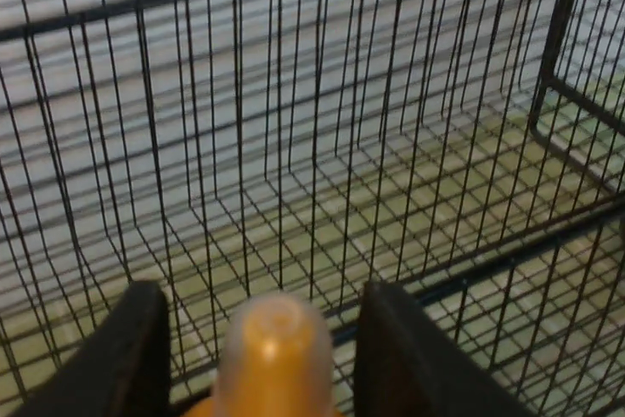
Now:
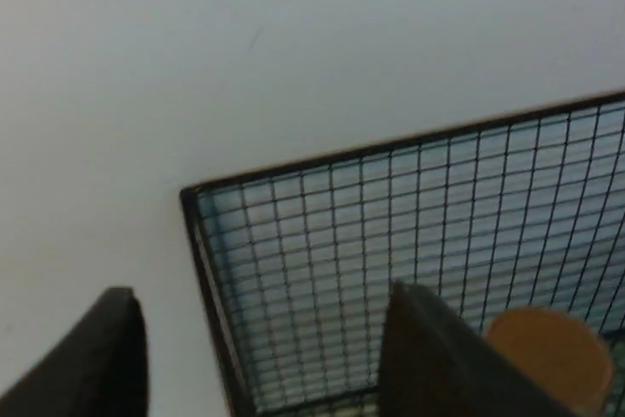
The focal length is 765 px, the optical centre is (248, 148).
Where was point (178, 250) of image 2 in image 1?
out of view
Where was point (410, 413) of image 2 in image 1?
on the gripper
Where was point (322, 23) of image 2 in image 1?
out of view
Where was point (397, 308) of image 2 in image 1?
on the gripper
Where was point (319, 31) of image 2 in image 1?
out of view
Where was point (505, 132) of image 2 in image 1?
out of view
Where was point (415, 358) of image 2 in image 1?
on the gripper
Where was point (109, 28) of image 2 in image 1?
out of view
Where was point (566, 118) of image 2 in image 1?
out of view
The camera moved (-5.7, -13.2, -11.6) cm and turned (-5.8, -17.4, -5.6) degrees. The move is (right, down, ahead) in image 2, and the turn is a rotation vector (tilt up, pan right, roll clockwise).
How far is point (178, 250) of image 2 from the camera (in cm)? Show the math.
Same point in image 1: out of view, so can't triangulate
Depth ≈ 35.2 cm
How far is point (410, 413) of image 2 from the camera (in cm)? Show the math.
Same point in image 1: it moves with the camera, so can't triangulate
Depth ≈ 10.2 cm
